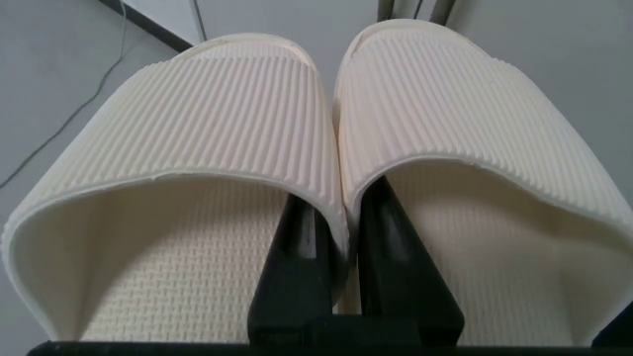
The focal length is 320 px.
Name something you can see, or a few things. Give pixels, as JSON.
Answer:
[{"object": "white slippers", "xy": [247, 138]}]

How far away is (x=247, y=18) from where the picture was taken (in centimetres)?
55.6

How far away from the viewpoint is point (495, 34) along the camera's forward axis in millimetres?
361
